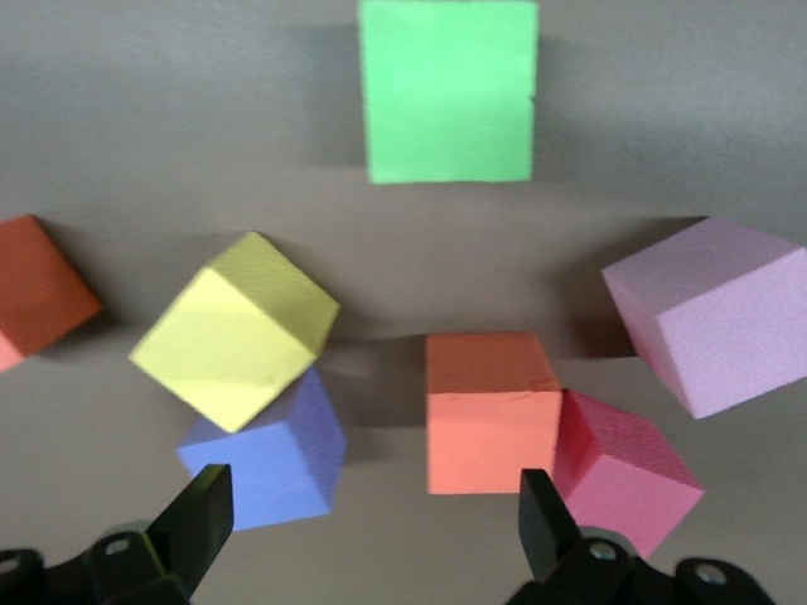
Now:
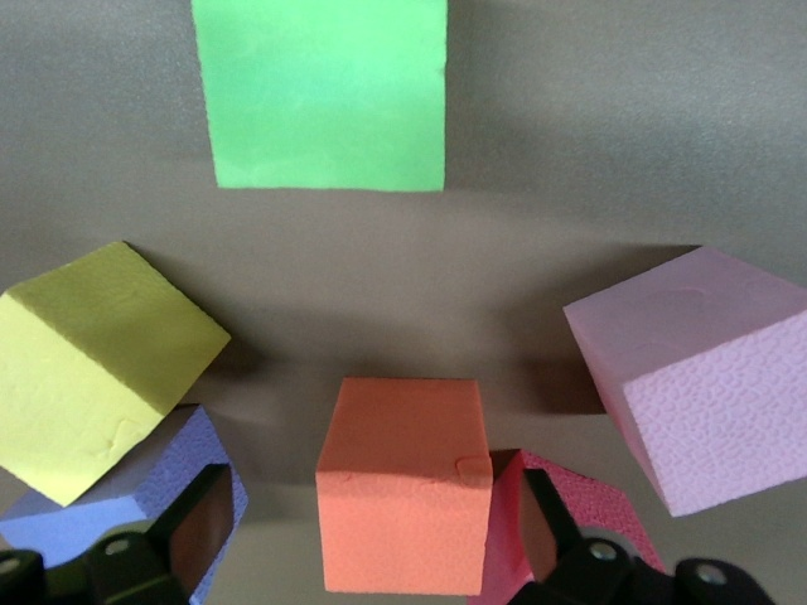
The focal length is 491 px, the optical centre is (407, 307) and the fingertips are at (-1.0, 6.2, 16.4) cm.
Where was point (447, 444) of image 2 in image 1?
[521, 373]
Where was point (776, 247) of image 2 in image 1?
[768, 215]
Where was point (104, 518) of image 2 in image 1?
[264, 441]
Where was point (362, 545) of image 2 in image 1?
[461, 452]
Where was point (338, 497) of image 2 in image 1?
[444, 413]
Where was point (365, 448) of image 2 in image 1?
[460, 378]
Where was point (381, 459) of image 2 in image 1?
[475, 385]
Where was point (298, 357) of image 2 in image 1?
[390, 319]
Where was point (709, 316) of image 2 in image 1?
[718, 265]
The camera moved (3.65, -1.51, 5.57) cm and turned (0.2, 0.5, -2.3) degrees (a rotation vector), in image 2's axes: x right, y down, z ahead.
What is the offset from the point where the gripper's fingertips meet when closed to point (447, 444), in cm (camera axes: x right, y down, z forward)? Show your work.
Match in image 1: (521, 373)
Lens distortion: small
With the camera's turn undone = (521, 373) rotated by (-0.2, -0.5, 2.3) degrees = (514, 379)
Parallax in x = 514 − 447 = 67 px
Pixels from centre = 514 − 407 = 107 px
Depth = (focal length × move right − pixels from centre × move ahead) / parallax = (491 × 3.65 − 107 × 5.57) / 67 = (1792.15 − 595.99) / 67 = 1196.16 / 67 = 17.9 cm
Right of the camera = (x − centre x) × depth / focal length = (447 − 407) × 17.9 / 491 = 1.5 cm
Down from the camera = (y − centre y) × depth / focal length = (444 − 307) × 17.9 / 491 = 5.0 cm
From the fingertips = (right, down, depth) − fingertips = (1.5, 5.0, 17.9) − (-1.0, 6.2, 16.4) = (2.5, -1.2, 1.5) cm
Is that point where the fingertips would close? maybe
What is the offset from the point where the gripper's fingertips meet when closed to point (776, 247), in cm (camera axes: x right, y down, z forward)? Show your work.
Match in image 1: (768, 215)
Lens distortion: small, but the shift is too small to rely on once the turn is undone
Depth by eye ≈ 19.1 cm
Right of the camera ≈ 14.5 cm
Down from the camera ≈ -2.4 cm
From the fingertips = (right, down, depth) − fingertips = (14.5, -2.4, 19.1) − (-1.0, 6.2, 16.4) = (15.5, -8.6, 2.7) cm
Is that point where the fingertips would close? no
